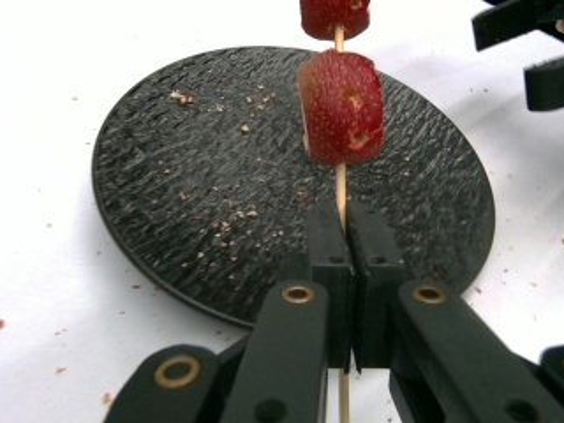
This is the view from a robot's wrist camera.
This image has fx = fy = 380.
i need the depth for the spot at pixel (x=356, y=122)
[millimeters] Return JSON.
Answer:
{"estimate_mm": 90}
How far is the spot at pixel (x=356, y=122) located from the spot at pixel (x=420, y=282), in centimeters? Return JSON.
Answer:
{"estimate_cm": 4.0}
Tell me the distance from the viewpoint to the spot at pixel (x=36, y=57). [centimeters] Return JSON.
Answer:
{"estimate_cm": 26.3}
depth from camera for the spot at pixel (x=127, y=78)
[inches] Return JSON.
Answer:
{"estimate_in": 10.3}
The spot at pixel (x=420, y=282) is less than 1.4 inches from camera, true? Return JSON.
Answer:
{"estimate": false}
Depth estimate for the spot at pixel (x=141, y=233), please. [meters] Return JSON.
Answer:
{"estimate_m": 0.163}
